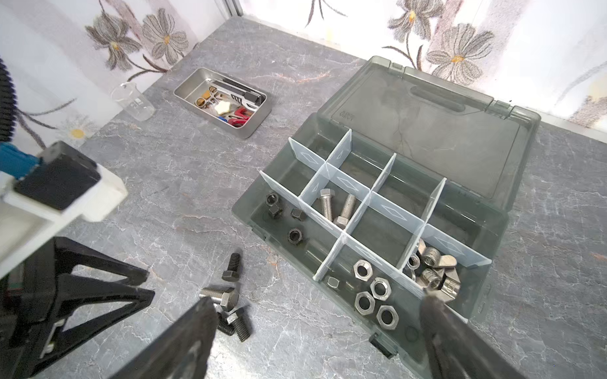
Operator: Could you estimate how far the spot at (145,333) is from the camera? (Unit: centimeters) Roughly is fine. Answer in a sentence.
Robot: Its depth is about 32 cm.
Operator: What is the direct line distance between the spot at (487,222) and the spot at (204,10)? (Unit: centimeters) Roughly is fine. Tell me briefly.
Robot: Roughly 77 cm.
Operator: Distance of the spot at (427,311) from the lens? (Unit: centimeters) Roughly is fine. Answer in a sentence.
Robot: That's 9 cm.
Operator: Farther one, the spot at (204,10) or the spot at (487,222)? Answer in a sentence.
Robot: The spot at (204,10) is further away.
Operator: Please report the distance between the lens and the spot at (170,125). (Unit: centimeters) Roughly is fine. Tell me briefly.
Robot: About 48 cm.
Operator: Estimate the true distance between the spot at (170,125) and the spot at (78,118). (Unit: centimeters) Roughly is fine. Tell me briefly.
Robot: Around 22 cm, point to point.
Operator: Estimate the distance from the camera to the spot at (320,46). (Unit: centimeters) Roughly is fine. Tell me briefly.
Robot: 51 cm from the camera.
